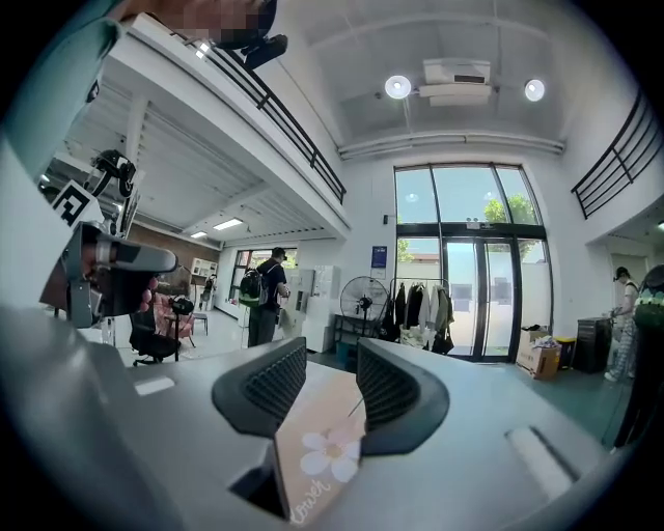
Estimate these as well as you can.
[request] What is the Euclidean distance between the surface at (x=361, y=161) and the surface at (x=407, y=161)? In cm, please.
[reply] 119.9
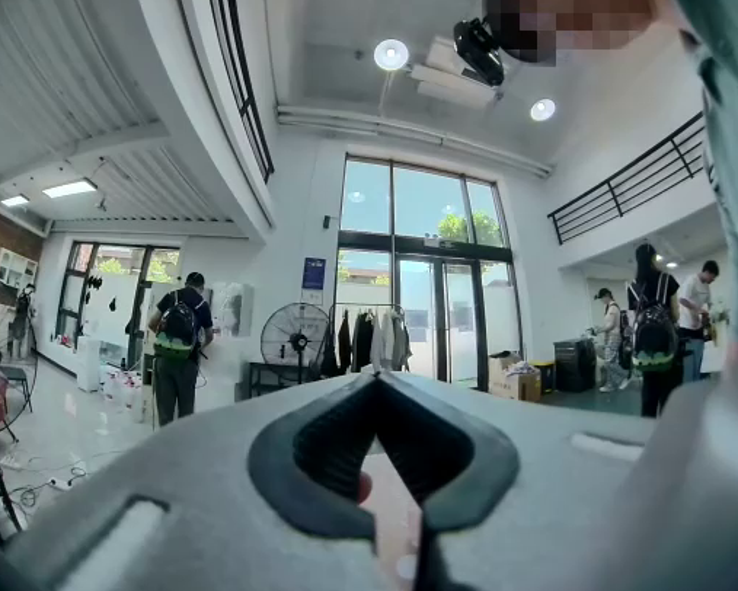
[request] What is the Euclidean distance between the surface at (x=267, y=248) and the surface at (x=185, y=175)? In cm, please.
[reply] 143.7
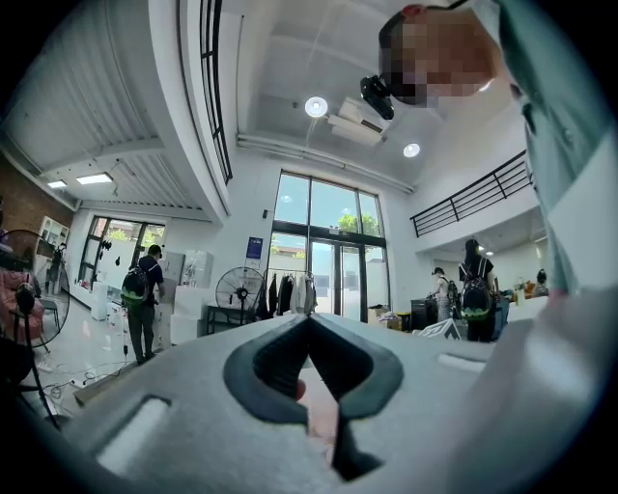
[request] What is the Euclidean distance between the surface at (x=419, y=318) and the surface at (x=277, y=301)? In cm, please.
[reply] 349.1
